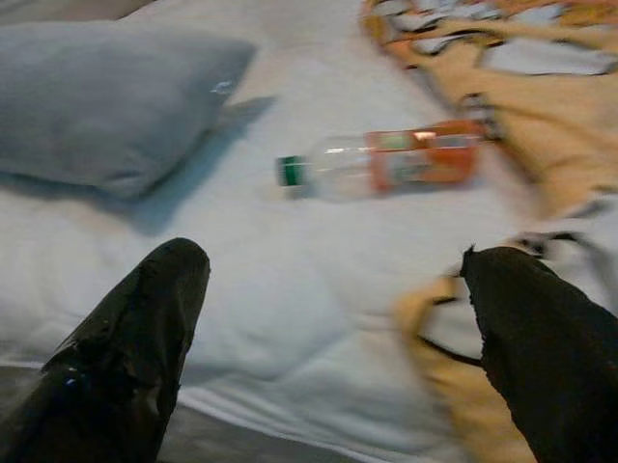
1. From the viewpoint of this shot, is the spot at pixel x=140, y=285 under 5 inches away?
yes
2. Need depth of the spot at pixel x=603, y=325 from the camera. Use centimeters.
Estimated at 6.6 centimeters.
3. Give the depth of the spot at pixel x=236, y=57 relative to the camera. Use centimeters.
Looks like 45.7 centimeters.
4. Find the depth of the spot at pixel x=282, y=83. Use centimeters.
Maybe 58.4 centimeters.
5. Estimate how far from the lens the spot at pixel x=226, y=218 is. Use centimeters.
Somewhere near 37.5 centimeters.
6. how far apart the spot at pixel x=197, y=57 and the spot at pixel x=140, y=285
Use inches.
I'd say 15.6 inches.
